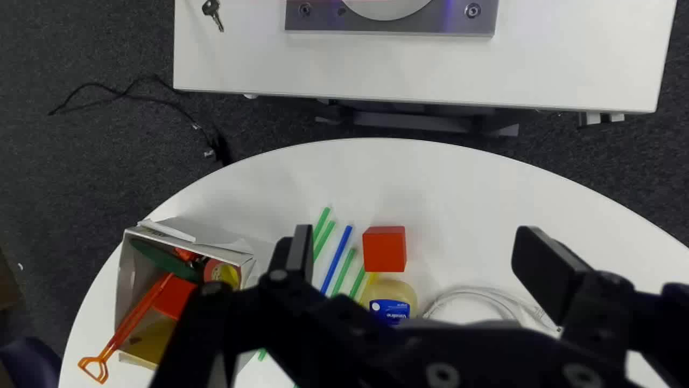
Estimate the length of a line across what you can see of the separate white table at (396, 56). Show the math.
Actual span: about 62.8 cm
Edge pixels: (174, 56), (665, 56)
Apparent span = 665 - 174 = 491 px
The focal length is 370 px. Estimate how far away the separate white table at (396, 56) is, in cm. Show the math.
Distance = focal length * actual span / apparent span = 370 * 62.8 / 491 = 47.3 cm
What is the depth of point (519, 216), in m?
0.46
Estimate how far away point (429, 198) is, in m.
0.48
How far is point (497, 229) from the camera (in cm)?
46.8
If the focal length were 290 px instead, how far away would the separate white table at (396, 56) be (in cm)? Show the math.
Distance = focal length * actual span / apparent span = 290 * 62.8 / 491 = 37.1 cm
